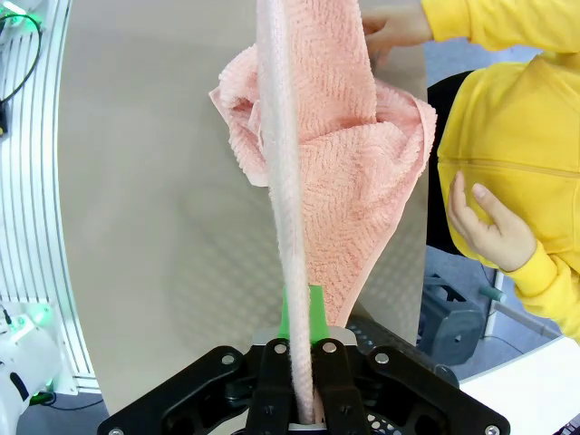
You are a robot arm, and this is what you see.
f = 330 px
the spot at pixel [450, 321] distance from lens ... 1.174 m.
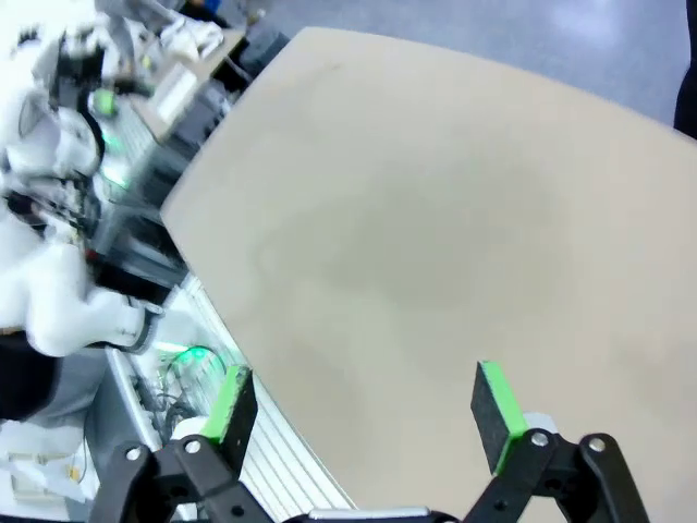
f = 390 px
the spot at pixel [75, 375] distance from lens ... 0.985 m.
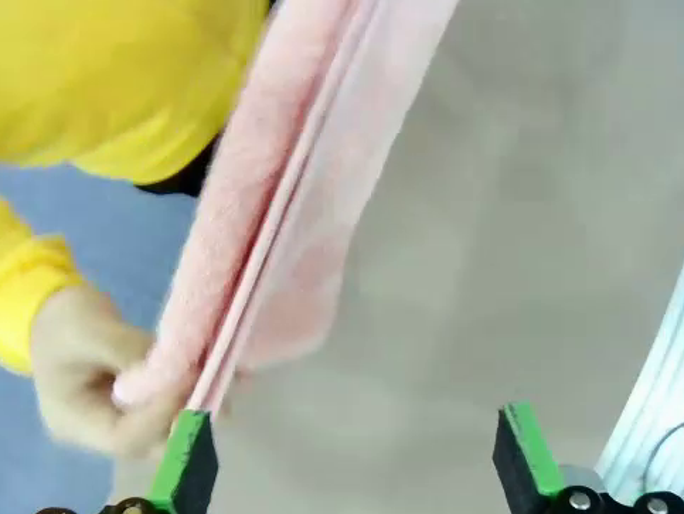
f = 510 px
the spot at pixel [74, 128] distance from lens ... 0.469 m.
